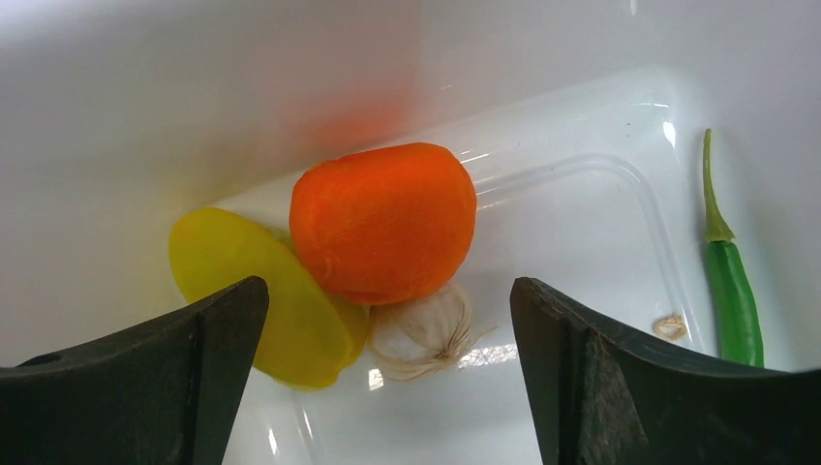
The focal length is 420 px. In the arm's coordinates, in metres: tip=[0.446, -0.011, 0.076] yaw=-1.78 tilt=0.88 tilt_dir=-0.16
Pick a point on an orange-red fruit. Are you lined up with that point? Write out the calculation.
Orange-red fruit: pixel (383, 203)
Spot straight below the gripper: (387, 285)
Offset right in the picture: about 0.000 m
Offset up in the picture: about 0.029 m
Picture right, in the arm's axes = (cos(yaw), sin(yaw)) = (cos(-1.78), sin(-1.78)) = (-0.208, -0.978)
Picture up, in the arm's axes = (-sin(yaw), cos(yaw)) = (0.978, -0.208)
Move = offset right * picture right + offset up * picture up = 0.000 * (-0.208, -0.978) + 0.029 * (0.978, -0.208) = (0.028, -0.006) m
New position = tip + move = (0.446, -0.011) + (0.028, -0.006) = (0.474, -0.017) m
Length of the move = sqrt(0.028^2 + (-0.006)^2) = 0.029 m
Lined up (within 0.02 m)? 0.029 >= 0.02, so no
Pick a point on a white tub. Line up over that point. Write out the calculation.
White tub: pixel (614, 87)
Spot straight below the gripper: (387, 285)
Offset right in the picture: about 0.100 m
Offset up in the picture: about 0.086 m
Picture right, in the arm's axes = (cos(yaw), sin(yaw)) = (cos(-1.78), sin(-1.78)) = (-0.208, -0.978)
Picture up, in the arm's axes = (-sin(yaw), cos(yaw)) = (0.978, -0.208)
Move = offset right * picture right + offset up * picture up = 0.100 * (-0.208, -0.978) + 0.086 * (0.978, -0.208) = (0.063, -0.116) m
New position = tip + move = (0.446, -0.011) + (0.063, -0.116) = (0.509, -0.127) m
Length of the move = sqrt(0.063^2 + (-0.116)^2) = 0.132 m
Lined up already (within 0.02 m)? 0.132 >= 0.02, so no
